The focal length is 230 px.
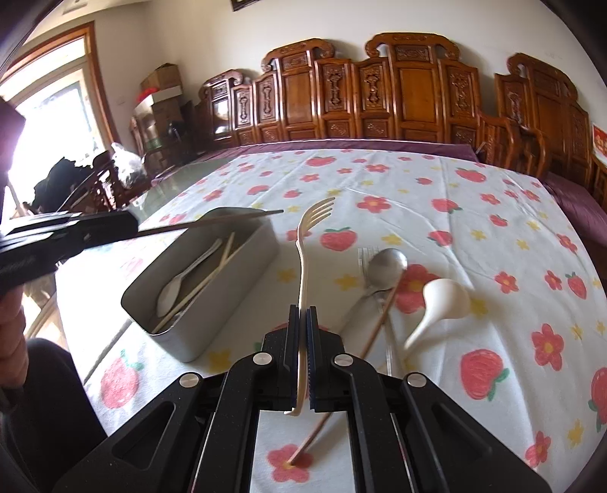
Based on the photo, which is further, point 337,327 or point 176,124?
point 176,124

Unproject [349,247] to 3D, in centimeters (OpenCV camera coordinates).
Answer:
(6.1, -1.2, 29.7)

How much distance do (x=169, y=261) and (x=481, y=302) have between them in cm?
38.4

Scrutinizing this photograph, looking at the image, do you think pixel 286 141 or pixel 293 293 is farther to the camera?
pixel 286 141

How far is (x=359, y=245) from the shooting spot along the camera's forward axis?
11.65 inches

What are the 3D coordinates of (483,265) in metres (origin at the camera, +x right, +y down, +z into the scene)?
(0.222, 0.011, 0.224)

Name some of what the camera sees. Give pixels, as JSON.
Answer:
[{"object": "cream fork", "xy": [304, 265]}]

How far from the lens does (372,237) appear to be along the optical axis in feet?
0.99

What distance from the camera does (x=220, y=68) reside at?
1308 millimetres

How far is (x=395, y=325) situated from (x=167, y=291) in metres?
0.27

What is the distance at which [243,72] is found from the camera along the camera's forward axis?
1276 millimetres

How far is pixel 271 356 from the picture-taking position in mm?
79

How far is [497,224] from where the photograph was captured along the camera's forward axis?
27.1 cm

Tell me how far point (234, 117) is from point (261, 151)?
54.8 cm

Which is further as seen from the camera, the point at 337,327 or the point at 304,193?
the point at 304,193

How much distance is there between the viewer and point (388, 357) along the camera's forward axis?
177 millimetres

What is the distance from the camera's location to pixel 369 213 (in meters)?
0.35

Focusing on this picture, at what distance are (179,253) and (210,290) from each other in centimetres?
12.7
